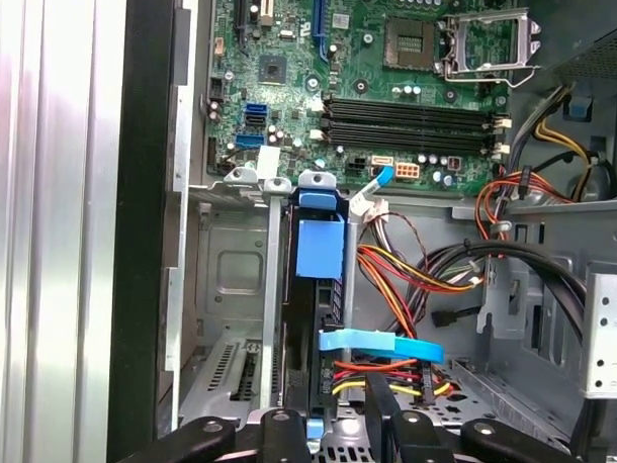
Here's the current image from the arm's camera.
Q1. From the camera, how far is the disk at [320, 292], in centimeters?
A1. About 18.9 centimeters.

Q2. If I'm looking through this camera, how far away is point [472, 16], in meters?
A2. It's 0.323 meters away.

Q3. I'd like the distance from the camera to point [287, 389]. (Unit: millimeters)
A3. 187 millimeters, roughly.

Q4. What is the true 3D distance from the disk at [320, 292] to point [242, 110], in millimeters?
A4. About 188 millimeters.

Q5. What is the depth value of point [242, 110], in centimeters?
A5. Depth: 31.8 centimeters.

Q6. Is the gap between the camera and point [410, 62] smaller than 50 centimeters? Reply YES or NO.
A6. YES

